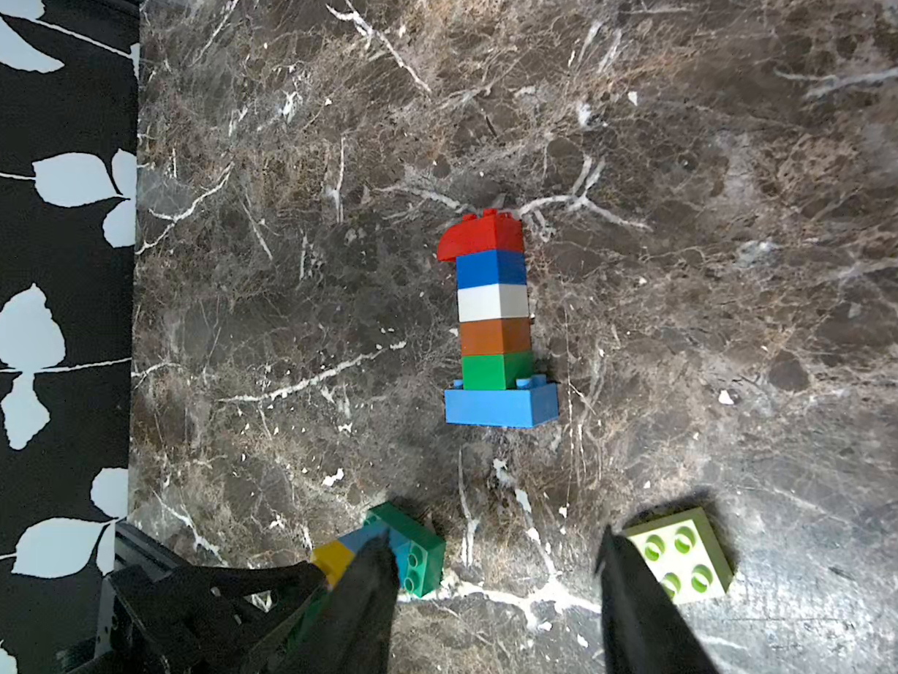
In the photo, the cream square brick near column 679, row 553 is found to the right of the gripper.
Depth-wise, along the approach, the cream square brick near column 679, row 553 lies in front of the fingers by 93 millimeters.
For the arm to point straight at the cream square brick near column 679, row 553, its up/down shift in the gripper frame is 128 millimeters down.
